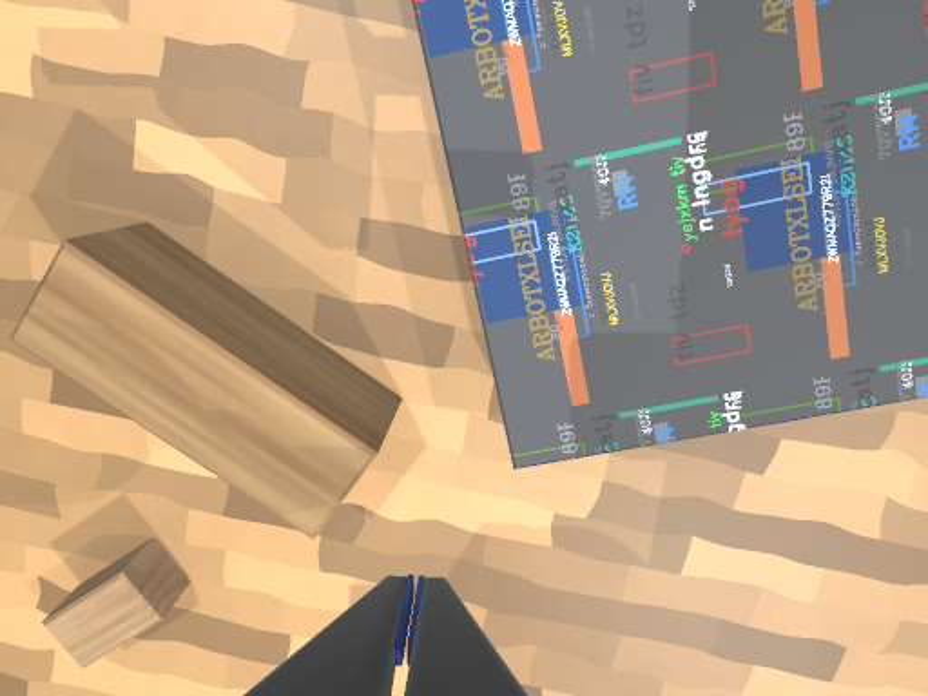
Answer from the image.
What move in the plane normal to the approach direction makes the tool tip face the block located at x=116, y=604 head-on? No need to be exact.
10 cm left, then 5 cm down
Distance the end effector must still advance to draw even with the block located at x=116, y=604? No need to be exact.
Approx. 6 cm
Which of pixel x=666, y=51 and the block located at x=209, y=370 has the smaller distance to the fingertips?
The block located at x=209, y=370
Give the two-axis move, ignoring depth, that centers the gripper on pixel x=702, y=657. No need to be exact.
9 cm right, then 8 cm down
Measure how far pixel x=502, y=481 is from the gripper's fingertips. No need to be exact.
Approx. 9 cm
distance camera pixel x=702, y=657
No need to be exact.
Approx. 25 cm
